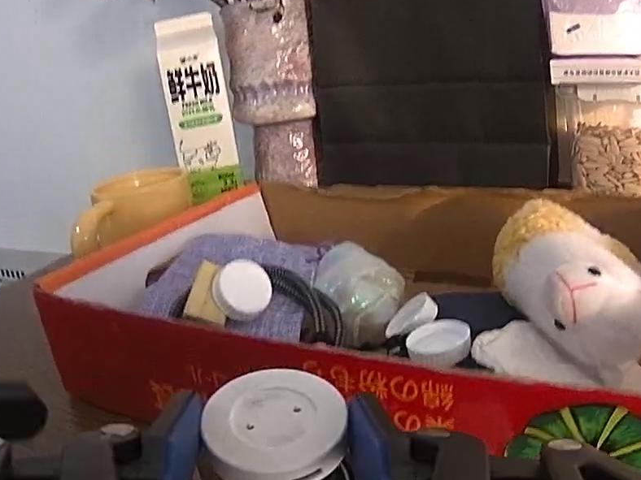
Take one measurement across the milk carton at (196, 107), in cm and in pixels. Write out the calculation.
Actual span ~ 7.3 cm
Endpoints: (167, 114), (230, 101)
Span in pixels = sqrt((230 - 167)**2 + (114 - 101)**2) = 64 px
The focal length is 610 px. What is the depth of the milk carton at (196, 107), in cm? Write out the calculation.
Distance from the camera = focal length * actual span / span in pixels = 610 * 7.3 / 64 = 69.6 cm
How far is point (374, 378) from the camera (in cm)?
20.6
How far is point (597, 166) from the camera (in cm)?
51.9
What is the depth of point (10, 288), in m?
0.56
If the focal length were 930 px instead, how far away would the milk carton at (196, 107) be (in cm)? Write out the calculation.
Distance from the camera = focal length * actual span / span in pixels = 930 * 7.3 / 64 = 106.1 cm
